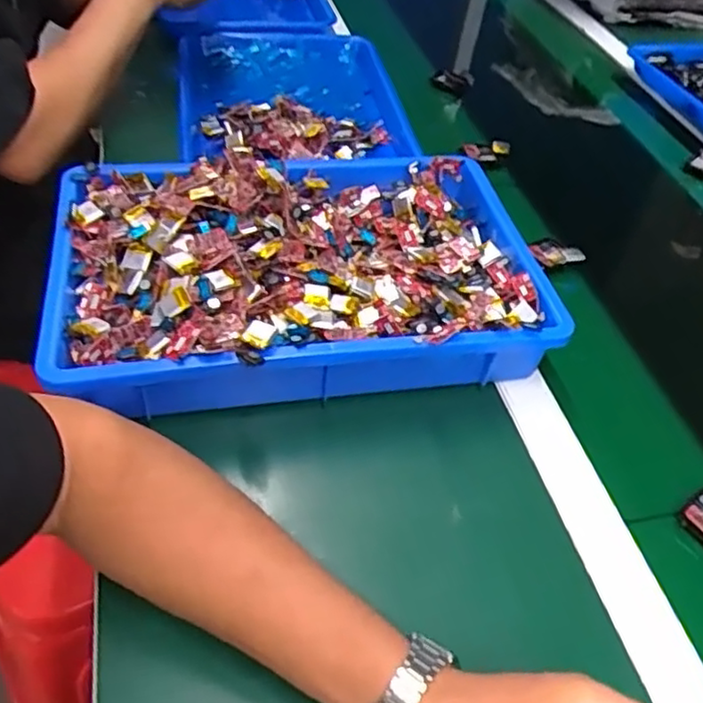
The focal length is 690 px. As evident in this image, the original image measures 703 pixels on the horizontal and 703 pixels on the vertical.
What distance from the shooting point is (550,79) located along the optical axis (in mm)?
1183

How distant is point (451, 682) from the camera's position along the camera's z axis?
0.317 m

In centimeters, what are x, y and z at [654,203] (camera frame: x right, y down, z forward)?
(78.3, -38.3, 177.4)

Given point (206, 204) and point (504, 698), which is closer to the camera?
point (504, 698)

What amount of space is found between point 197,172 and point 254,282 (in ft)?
0.466

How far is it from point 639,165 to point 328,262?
5.018 ft

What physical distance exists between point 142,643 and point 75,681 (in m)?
0.458

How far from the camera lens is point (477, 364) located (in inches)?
19.79

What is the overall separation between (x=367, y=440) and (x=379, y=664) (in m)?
0.190

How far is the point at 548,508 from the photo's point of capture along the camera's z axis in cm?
45.4

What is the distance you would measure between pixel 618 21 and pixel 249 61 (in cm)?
61.1

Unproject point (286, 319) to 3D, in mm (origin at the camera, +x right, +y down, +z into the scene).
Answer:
(-45, -22, 468)

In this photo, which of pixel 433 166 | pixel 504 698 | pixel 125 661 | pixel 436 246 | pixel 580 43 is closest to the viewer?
pixel 504 698

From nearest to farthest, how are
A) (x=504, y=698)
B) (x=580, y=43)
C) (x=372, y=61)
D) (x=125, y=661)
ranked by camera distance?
(x=504, y=698) < (x=125, y=661) < (x=372, y=61) < (x=580, y=43)

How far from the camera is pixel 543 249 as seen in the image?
65.2cm

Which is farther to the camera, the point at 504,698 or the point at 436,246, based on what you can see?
the point at 436,246

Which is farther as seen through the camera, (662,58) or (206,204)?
(662,58)

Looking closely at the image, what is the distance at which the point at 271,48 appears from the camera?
2.919 feet

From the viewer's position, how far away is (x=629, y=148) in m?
1.745

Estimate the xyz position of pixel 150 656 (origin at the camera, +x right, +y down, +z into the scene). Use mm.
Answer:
(-108, 165, 371)

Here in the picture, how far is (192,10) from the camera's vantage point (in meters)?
0.885

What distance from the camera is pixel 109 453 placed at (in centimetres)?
36.9

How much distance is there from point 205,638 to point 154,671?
0.031 meters
